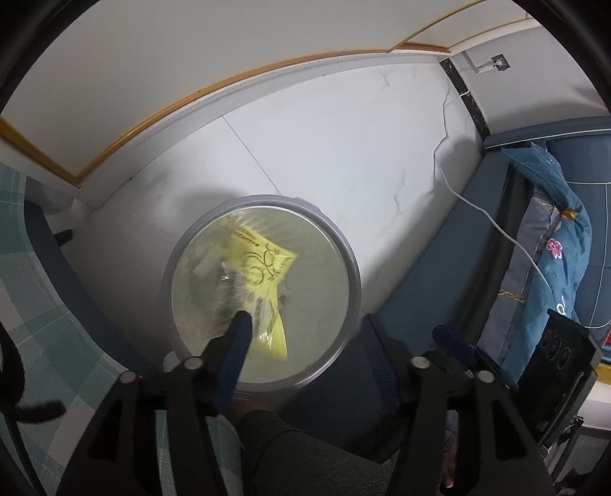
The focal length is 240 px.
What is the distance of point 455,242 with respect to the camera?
1.696 feet

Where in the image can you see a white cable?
(496, 225)

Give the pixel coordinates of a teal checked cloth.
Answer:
(23, 267)

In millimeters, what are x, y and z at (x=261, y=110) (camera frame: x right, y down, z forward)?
(-94, -322, 423)

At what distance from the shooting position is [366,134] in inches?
21.26

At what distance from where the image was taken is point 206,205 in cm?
40.0

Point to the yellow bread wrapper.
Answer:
(264, 263)

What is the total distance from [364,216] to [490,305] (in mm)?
345

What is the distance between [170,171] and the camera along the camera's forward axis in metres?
0.36

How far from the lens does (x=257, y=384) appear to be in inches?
8.13

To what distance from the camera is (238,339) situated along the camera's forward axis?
0.304 feet

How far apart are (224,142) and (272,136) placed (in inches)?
3.99

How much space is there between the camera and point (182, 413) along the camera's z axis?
48 millimetres

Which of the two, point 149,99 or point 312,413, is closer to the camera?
point 149,99

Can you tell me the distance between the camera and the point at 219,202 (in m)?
0.41

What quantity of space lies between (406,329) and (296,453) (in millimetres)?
322

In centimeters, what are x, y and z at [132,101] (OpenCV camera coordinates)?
(-19.9, -18.4, 16.8)

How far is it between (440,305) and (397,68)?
0.83 metres

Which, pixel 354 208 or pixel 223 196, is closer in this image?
pixel 223 196

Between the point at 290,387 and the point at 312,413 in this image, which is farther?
the point at 312,413
